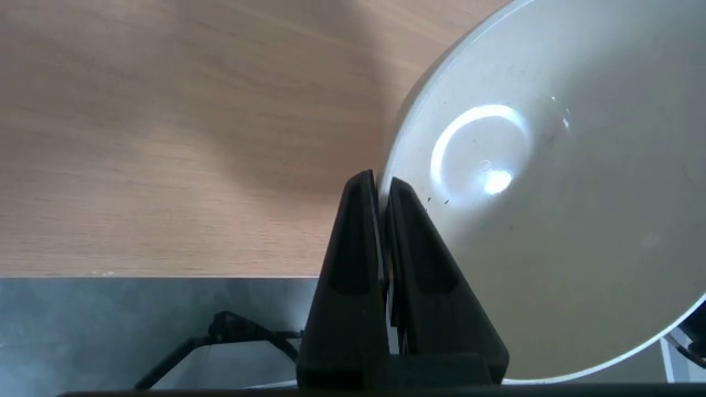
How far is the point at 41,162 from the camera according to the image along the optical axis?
0.146 meters

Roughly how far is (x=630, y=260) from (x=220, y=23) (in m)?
0.230

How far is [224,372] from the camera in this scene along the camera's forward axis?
2.275 feet

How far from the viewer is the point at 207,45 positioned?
0.188 m

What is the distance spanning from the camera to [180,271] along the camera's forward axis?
0.552ft

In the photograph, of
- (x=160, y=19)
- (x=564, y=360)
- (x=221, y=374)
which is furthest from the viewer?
(x=221, y=374)

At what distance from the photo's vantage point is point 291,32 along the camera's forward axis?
215 millimetres

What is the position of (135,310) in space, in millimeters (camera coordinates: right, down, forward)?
(-489, 242, 793)

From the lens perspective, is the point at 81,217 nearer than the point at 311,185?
Yes

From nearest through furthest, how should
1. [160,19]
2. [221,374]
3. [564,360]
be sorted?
[564,360]
[160,19]
[221,374]

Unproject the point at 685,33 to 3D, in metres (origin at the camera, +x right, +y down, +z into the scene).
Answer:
(0.117, -0.059, 0.126)

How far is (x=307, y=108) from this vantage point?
214mm

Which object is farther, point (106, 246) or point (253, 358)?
point (253, 358)

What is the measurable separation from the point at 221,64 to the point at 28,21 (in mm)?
78

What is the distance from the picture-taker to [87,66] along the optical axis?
15.9 centimetres

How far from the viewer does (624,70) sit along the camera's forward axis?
0.459 ft

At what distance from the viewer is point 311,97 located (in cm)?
21.7

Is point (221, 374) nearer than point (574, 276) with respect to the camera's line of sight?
No

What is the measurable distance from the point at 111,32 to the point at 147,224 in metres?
0.091

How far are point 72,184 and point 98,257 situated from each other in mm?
33

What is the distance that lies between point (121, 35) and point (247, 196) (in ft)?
0.312

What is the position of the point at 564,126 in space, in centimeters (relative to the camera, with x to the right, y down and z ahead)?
(9.4, -3.4, 16.1)

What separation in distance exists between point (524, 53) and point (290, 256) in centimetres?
14.5
